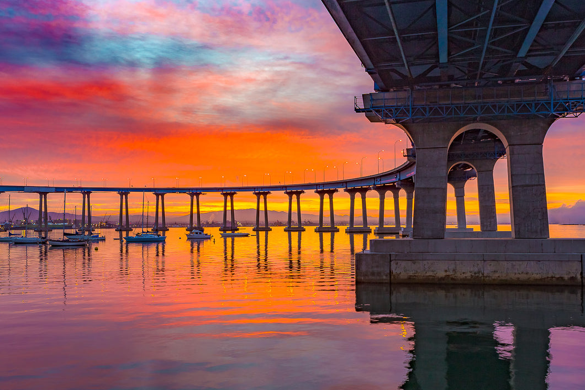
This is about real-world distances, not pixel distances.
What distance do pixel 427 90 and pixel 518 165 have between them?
319 inches

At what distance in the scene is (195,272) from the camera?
44.3 metres

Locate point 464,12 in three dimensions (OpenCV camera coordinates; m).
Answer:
(9.31, -9.77, 24.28)

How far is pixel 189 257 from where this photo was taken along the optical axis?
214 feet

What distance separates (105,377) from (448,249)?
73.7 feet

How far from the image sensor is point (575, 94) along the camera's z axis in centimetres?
3000

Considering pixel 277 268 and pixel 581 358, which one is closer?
pixel 581 358

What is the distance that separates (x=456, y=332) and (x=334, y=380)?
7.39 m

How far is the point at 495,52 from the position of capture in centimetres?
2813

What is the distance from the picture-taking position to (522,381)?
11.3 m

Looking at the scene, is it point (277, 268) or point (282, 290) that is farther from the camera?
point (277, 268)

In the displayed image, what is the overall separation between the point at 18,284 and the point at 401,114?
105ft

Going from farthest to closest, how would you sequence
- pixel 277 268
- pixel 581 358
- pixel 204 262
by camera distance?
pixel 204 262
pixel 277 268
pixel 581 358

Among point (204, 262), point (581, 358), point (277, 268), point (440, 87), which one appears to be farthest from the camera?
point (204, 262)

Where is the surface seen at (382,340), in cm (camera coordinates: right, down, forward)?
(331, 534, 1610)

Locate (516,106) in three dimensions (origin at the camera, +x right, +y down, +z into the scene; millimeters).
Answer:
(15233, -5995, 30060)

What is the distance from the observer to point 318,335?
1702 centimetres

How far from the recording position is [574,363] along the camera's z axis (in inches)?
505

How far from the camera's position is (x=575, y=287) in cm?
2665

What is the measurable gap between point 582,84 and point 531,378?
26.1 metres

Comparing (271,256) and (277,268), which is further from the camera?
(271,256)

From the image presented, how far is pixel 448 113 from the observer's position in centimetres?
3115

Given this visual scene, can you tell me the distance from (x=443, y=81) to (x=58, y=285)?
106ft
